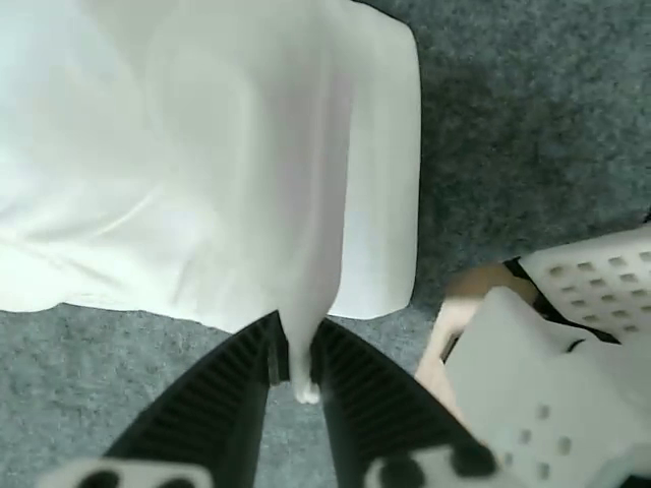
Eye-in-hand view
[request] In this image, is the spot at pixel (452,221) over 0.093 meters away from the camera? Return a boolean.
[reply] true
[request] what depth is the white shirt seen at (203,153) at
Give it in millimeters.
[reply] 161 millimeters
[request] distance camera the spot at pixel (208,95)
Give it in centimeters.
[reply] 15.5 centimeters
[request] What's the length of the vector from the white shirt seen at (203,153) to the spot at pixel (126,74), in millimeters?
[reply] 35 millimeters
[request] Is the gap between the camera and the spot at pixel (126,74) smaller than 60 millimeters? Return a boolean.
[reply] false
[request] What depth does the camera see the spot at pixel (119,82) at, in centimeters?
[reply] 15.4 centimeters
